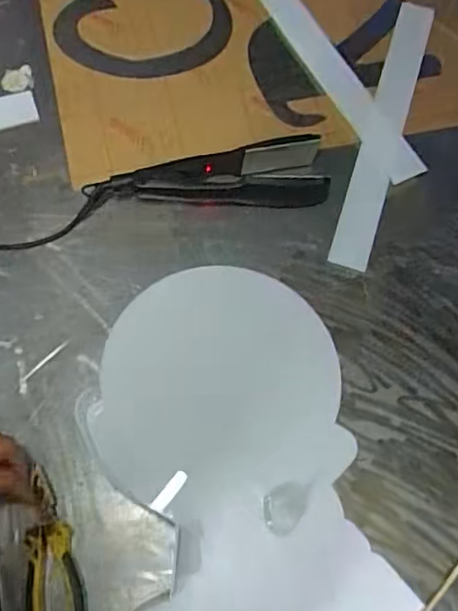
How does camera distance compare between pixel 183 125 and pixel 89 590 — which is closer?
pixel 89 590

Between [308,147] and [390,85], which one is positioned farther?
[390,85]

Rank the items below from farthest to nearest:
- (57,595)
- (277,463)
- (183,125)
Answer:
(183,125) > (277,463) > (57,595)

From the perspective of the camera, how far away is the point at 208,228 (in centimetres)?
75.3

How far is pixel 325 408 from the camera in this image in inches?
26.04

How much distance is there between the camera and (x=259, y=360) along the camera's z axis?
26.75 inches

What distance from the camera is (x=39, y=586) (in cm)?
55.9

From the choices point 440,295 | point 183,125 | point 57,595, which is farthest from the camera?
point 183,125

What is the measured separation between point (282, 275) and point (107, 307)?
22.9 centimetres

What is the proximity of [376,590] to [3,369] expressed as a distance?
0.491m

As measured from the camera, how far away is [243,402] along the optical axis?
66.6 centimetres

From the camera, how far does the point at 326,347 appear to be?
26.82 inches

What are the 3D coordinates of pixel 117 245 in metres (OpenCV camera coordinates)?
(-0.145, -0.077, 0.733)

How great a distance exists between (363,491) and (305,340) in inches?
7.32

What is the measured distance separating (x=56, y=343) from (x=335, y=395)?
13.42 inches

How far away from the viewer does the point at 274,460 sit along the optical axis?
2.113 ft

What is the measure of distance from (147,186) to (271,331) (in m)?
0.248

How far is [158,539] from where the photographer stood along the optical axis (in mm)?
586

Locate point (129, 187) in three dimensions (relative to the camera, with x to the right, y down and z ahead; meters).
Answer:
(-0.129, -0.151, 0.734)

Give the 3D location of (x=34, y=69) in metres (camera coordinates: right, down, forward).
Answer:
(-0.282, -0.340, 0.830)

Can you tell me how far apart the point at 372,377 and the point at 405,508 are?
154 mm

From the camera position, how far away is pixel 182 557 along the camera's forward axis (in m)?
0.579
